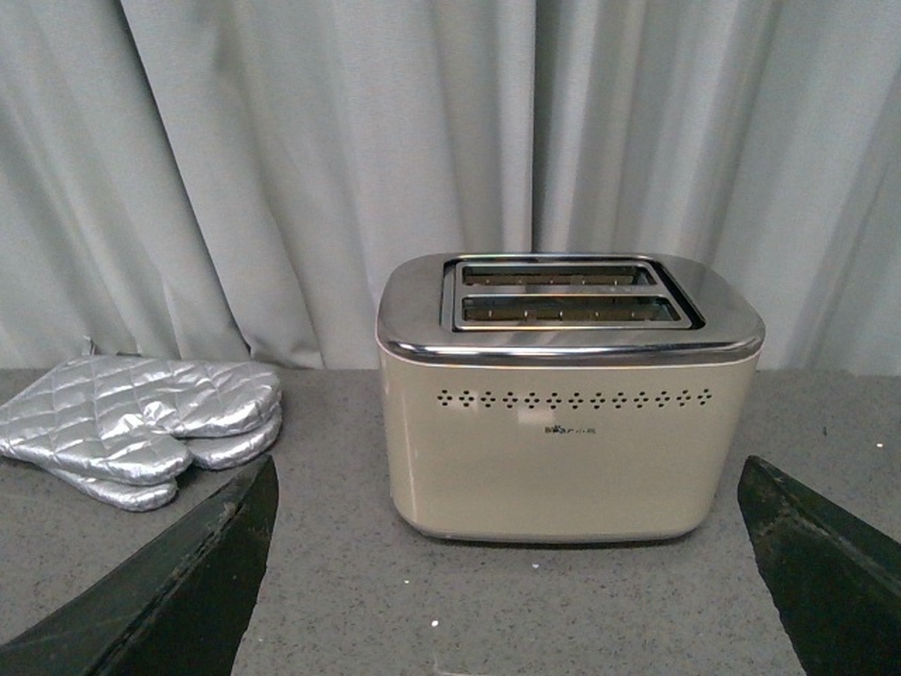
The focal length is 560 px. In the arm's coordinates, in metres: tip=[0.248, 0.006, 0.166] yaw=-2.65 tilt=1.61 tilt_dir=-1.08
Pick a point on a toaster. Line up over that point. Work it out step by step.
Toaster: at (565, 407)
Going straight down, the gripper lands: below the picture
Offset right in the picture ≈ 0.057 m
Offset up in the picture ≈ 0.208 m
Picture right, in the arm's axes = (cos(yaw), sin(yaw)) = (cos(-2.65), sin(-2.65)) = (-0.882, -0.472)
Picture up, in the arm's axes = (-sin(yaw), cos(yaw)) = (0.472, -0.882)
Move = offset right × picture right + offset up × picture up = 0.057 × (-0.882, -0.472) + 0.208 × (0.472, -0.882) = (0.048, -0.210) m
Goal = tip + move = (0.248, 0.006) + (0.048, -0.210) = (0.296, -0.204) m
Distance to move = √(0.048² + (-0.210)²) = 0.215 m
Lined up to begin with (within 0.02 m)? 0.215 ≥ 0.02, so no
